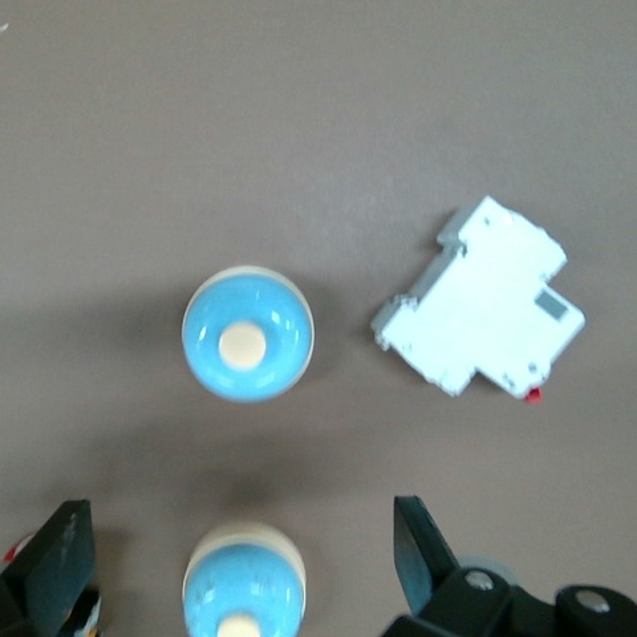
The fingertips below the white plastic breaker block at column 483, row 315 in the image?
Yes.
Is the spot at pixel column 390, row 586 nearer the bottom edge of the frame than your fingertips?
Yes.
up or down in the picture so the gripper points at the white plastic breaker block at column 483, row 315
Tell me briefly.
Up in the wrist-cam view.
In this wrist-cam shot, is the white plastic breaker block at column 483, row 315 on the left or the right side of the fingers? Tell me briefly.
It's right for the white plastic breaker block at column 483, row 315.
